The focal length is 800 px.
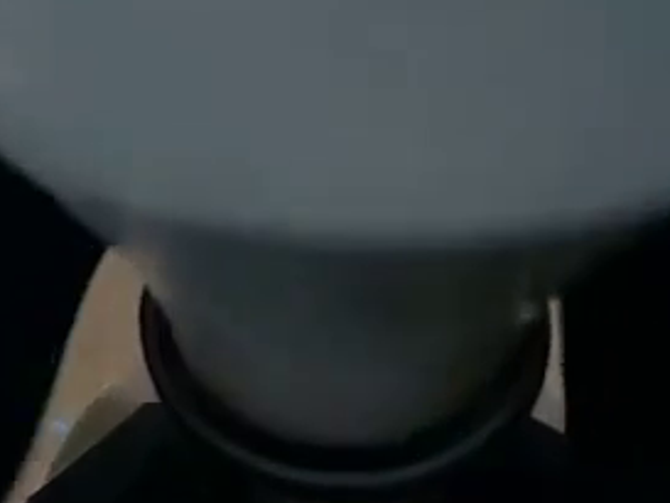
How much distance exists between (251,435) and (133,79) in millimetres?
43

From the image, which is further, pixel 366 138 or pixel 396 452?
pixel 396 452

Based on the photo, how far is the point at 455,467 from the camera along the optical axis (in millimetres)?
77

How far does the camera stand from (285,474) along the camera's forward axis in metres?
0.076

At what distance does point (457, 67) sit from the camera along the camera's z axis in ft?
0.145

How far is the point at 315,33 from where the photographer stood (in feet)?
0.144

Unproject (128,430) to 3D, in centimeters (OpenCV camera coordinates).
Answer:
(-2.5, 2.2, 9.3)

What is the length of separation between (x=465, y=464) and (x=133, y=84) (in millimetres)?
51

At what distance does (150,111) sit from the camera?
0.045 m

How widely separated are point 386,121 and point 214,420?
43mm

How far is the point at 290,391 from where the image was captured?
0.236ft

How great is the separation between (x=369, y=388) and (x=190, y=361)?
0.061 feet

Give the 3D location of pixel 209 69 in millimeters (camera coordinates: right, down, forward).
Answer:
(-7, -10, 44)

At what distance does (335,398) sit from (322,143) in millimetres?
33

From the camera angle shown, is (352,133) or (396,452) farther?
(396,452)

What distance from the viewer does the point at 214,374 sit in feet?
0.246

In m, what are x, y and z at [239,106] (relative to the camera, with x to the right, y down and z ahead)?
(-0.005, -0.008, 0.045)

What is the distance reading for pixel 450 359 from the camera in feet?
0.227

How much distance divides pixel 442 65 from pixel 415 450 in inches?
1.73

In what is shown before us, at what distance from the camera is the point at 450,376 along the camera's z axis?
0.237ft
